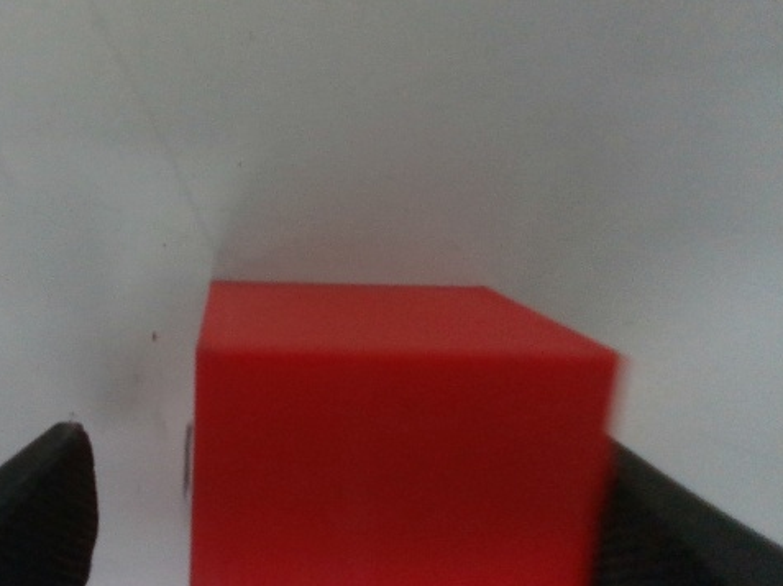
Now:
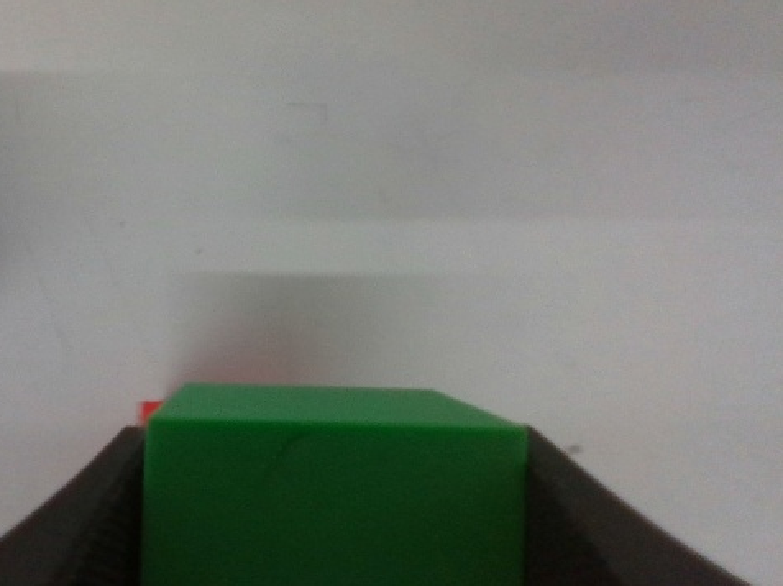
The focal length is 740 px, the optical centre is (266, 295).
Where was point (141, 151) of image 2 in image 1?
out of view
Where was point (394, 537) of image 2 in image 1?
moved
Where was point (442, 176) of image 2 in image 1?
out of view
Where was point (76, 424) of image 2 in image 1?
[58, 288]
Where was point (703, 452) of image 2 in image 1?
out of view
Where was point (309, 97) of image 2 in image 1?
out of view
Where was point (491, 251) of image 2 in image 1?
out of view
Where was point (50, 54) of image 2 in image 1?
out of view
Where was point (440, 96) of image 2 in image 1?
out of view
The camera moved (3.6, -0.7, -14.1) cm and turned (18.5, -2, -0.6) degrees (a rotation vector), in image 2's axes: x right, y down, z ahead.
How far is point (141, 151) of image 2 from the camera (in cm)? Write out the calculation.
Match in image 1: out of view, so can't triangulate
Depth ≈ 27.7 cm
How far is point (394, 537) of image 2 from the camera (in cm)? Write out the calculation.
Match in image 1: it moved, so can't triangulate
Depth ≈ 10.5 cm
